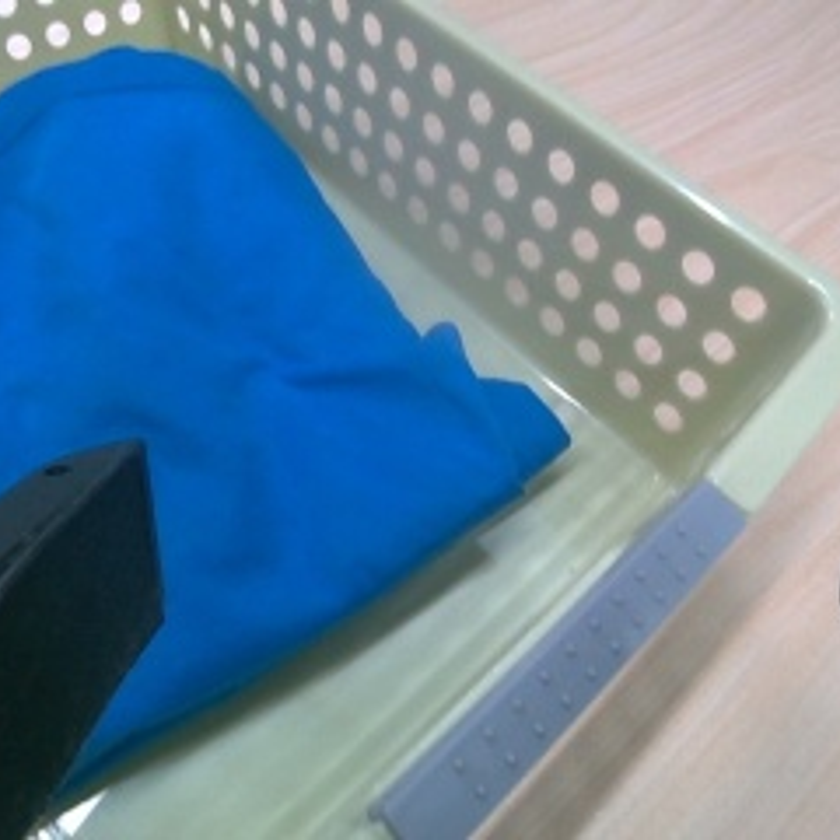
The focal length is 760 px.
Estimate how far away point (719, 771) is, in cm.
18.8
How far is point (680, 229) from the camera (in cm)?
18.3
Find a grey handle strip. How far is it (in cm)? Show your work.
Position in the image: (575, 670)
Edges: (539, 644), (594, 699)
Apparent size = √((594 − 539)² + (699 − 644)²) = 78 px
Real size ≈ 1.1 cm
Distance = focal length × real size / apparent size = 760 × 1.1 / 78 = 10.7 cm
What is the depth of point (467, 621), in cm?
19.9
